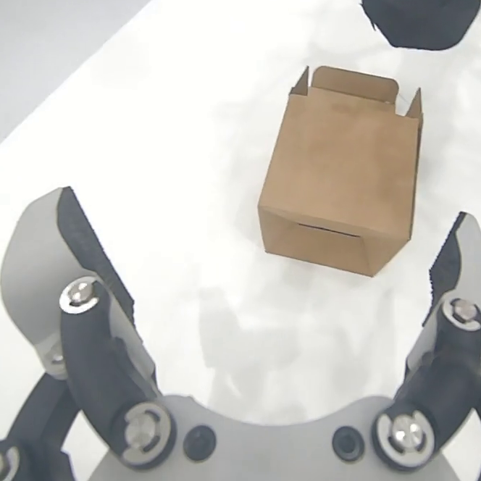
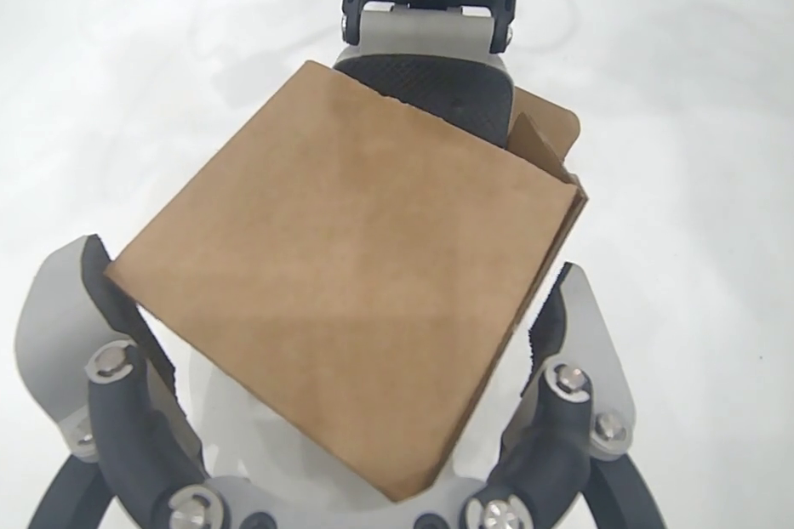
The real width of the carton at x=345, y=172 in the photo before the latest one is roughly 0.081 m.
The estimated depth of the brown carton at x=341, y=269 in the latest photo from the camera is 0.094 m.
